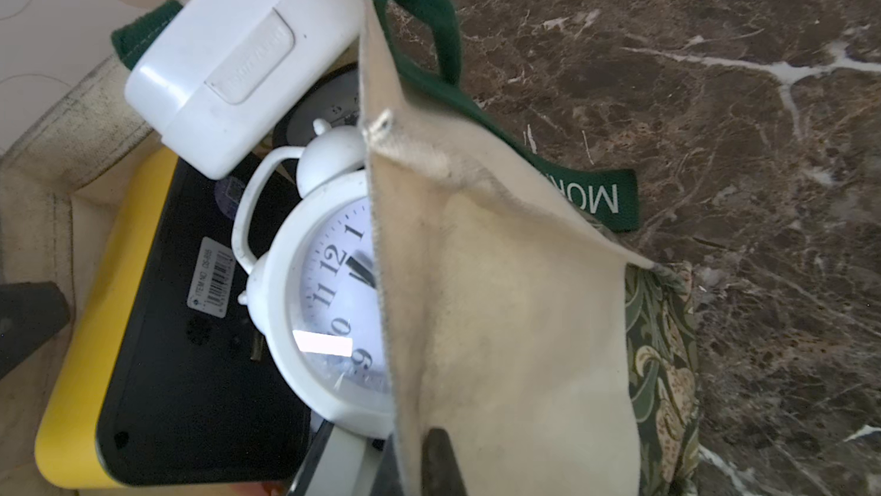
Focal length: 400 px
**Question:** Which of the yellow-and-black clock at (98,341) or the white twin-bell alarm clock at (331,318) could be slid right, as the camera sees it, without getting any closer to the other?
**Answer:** the white twin-bell alarm clock

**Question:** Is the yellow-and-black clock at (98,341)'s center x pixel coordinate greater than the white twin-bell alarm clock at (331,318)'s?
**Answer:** no

